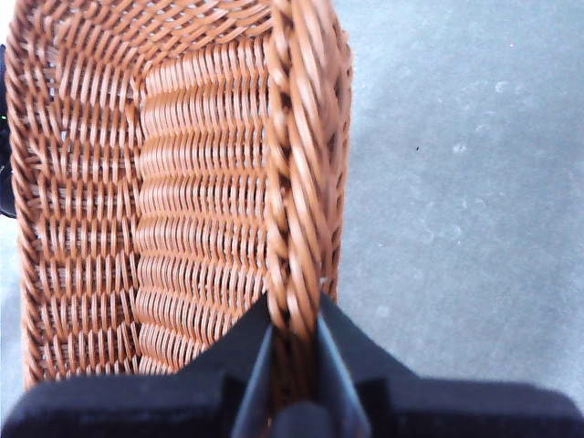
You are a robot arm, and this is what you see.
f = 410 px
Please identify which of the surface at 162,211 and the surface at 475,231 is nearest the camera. the surface at 162,211
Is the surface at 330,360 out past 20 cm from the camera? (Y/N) N
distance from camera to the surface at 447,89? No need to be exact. 45 cm
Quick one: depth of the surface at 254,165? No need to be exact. 19 cm
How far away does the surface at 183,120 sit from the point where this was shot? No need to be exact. 23 cm
